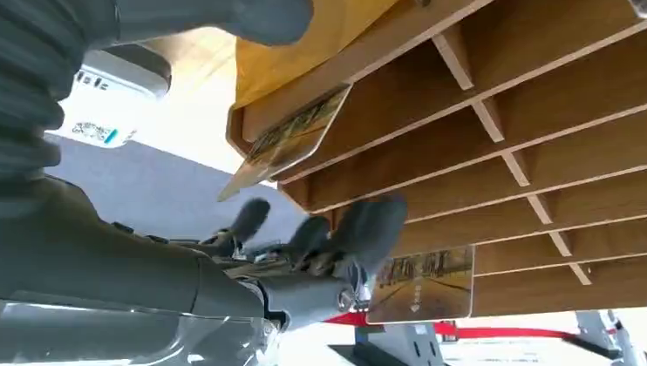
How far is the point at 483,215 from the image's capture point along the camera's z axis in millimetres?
182

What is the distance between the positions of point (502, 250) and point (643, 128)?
85 millimetres

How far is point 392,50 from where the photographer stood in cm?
12.2

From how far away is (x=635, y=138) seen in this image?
0.429 feet

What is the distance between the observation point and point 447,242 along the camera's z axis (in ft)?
0.62

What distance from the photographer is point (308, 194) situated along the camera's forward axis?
7.94 inches

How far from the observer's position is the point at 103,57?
7.20 inches

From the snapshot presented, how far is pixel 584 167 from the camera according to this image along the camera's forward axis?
138mm

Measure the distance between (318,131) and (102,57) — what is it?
0.13 meters

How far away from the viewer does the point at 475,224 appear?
0.18 m

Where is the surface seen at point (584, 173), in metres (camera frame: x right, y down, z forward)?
(0.095, -0.003, 0.138)

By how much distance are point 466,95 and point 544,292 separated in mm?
132

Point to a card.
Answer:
[422,283]

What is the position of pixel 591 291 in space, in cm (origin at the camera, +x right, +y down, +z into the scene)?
(13.1, 5.3, 18.6)

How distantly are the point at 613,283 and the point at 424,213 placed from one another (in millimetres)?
98

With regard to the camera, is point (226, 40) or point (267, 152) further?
point (226, 40)
